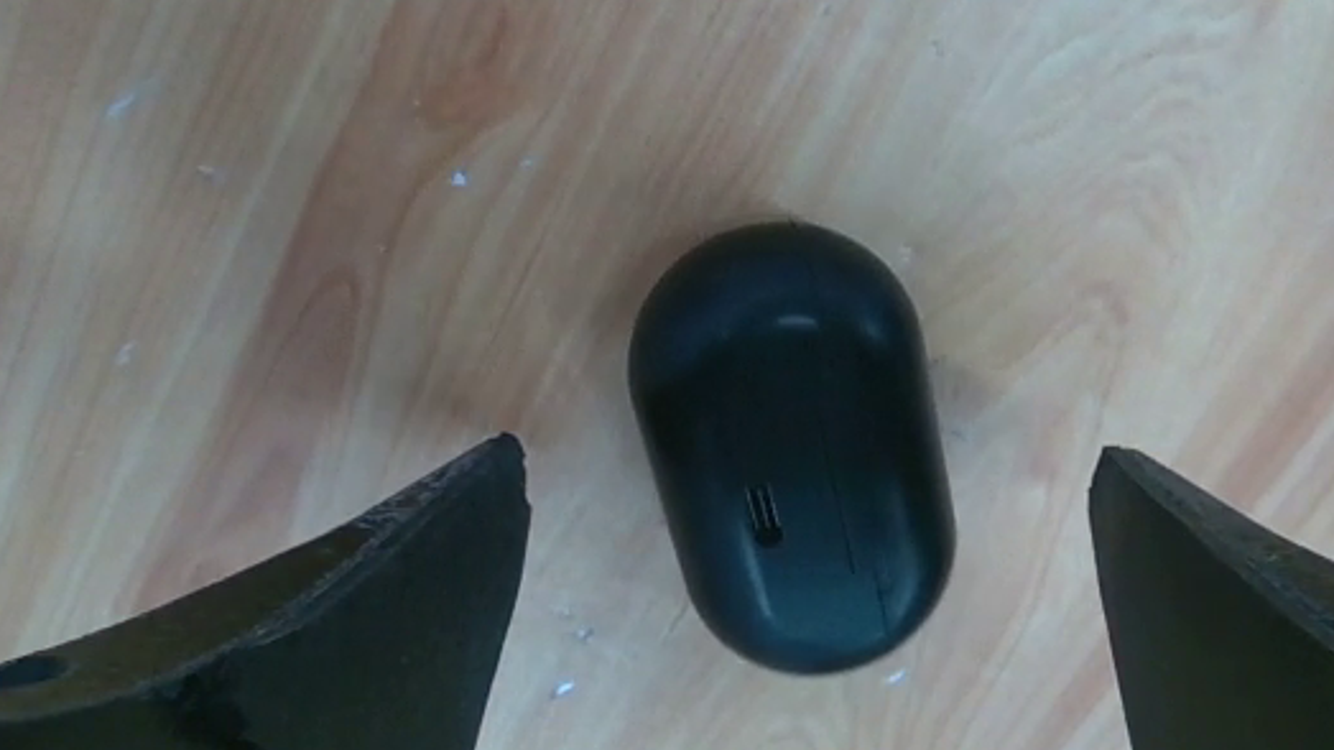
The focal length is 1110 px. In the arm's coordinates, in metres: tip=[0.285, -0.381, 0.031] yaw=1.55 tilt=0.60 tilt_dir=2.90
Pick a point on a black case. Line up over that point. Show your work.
Black case: pixel (791, 445)
Where the gripper would land: (807, 468)
Offset right in the image ≈ -0.002 m
Offset up in the image ≈ 0.006 m
Image right, in the arm's axes = (cos(yaw), sin(yaw)) = (cos(1.55), sin(1.55)) = (0.021, 1.000)
Image up, in the arm's axes = (-sin(yaw), cos(yaw)) = (-1.000, 0.021)
Move = offset right × image right + offset up × image up = -0.002 × (0.021, 1.000) + 0.006 × (-1.000, 0.021) = (-0.006, -0.002) m
Goal = tip + move = (0.285, -0.381) + (-0.006, -0.002) = (0.279, -0.383) m
Distance to move = √((-0.006)² + (-0.002)²) = 0.006 m
Already lined up (within 0.02 m)? 0.006 < 0.02, so yes
